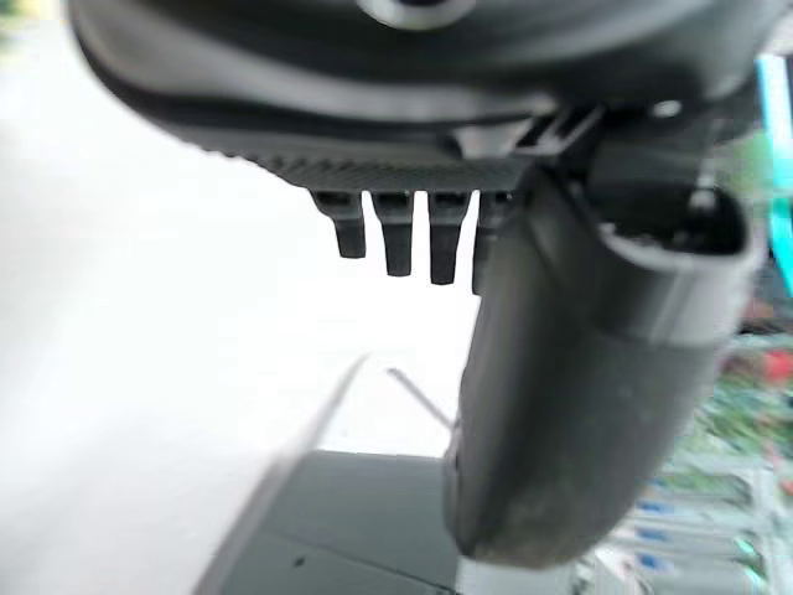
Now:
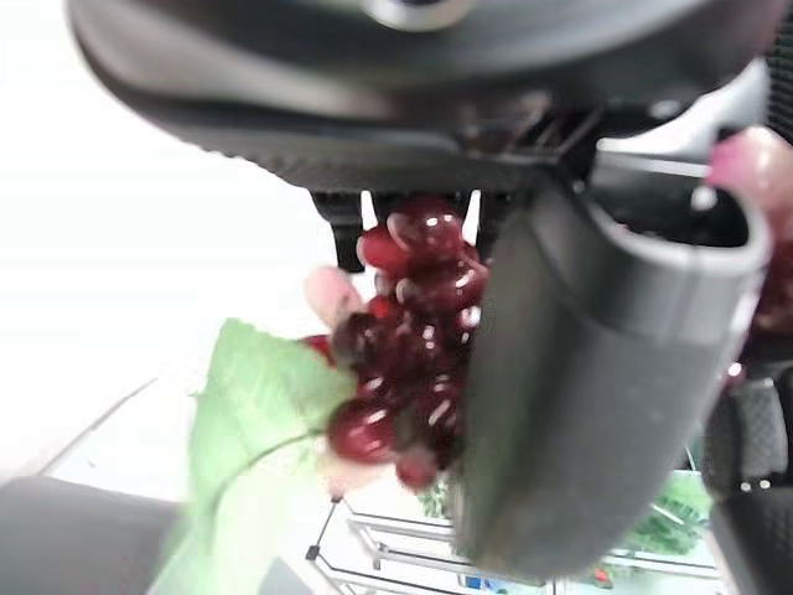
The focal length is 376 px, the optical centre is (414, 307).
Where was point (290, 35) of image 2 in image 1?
on the gripper
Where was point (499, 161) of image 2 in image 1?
on the gripper
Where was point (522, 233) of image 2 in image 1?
on the gripper
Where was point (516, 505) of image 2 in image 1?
on the gripper
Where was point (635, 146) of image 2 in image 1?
moved
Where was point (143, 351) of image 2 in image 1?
[349, 338]
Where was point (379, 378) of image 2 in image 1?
out of view
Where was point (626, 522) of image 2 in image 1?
on the gripper
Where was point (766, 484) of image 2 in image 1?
out of view
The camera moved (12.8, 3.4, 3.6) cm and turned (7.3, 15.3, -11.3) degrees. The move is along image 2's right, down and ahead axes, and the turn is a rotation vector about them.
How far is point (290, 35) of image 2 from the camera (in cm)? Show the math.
Match in image 1: it moves with the camera, so can't triangulate
Depth: about 4.9 cm
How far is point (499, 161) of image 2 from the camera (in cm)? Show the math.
Match in image 1: it moves with the camera, so can't triangulate
Depth: about 5.9 cm
